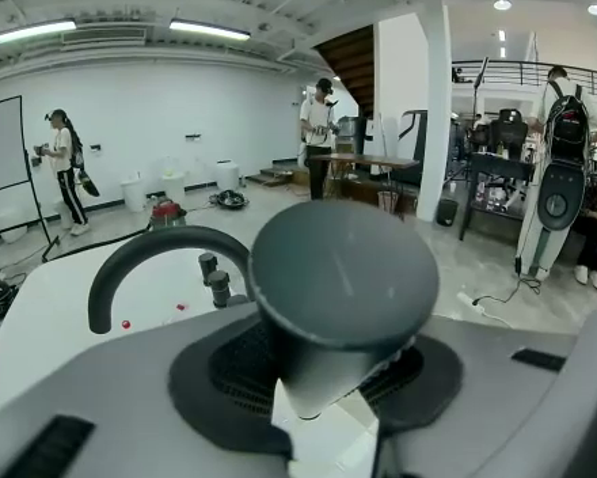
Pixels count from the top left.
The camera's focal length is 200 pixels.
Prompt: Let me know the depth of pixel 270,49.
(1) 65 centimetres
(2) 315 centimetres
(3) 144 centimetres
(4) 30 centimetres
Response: 2

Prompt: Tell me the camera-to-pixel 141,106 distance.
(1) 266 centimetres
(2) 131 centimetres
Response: 1

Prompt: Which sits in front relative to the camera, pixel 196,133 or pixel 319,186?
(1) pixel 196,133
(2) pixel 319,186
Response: 2

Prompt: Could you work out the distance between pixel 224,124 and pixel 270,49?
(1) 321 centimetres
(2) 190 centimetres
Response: 2

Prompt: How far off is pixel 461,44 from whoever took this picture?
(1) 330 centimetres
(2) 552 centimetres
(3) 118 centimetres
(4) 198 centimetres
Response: 1

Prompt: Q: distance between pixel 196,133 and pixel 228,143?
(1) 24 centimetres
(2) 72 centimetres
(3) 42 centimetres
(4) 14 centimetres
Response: 2

